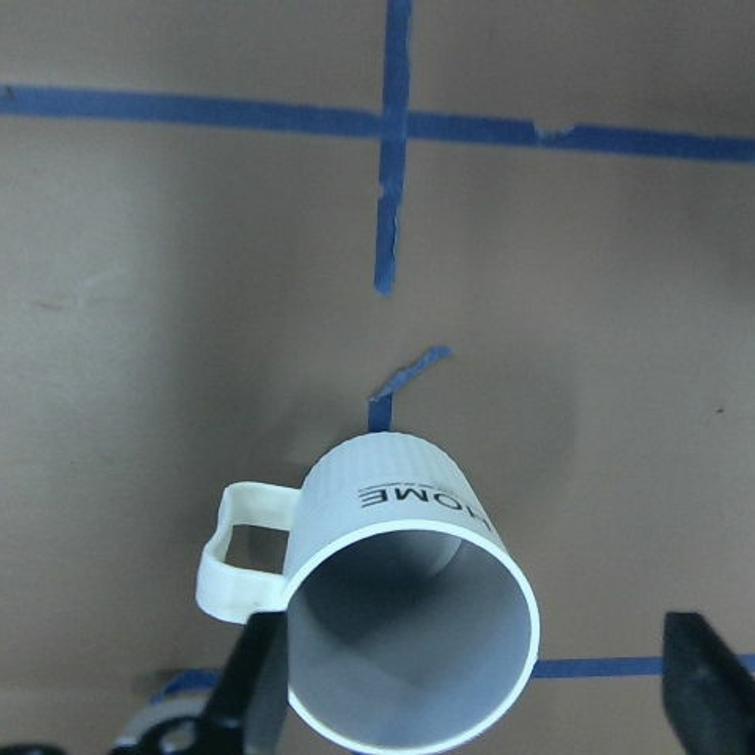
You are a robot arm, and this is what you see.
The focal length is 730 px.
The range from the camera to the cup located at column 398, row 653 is 0.280 metres.
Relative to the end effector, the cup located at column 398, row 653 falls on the left.
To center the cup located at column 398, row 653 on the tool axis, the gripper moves 0.019 metres to the left and 0.061 metres down.
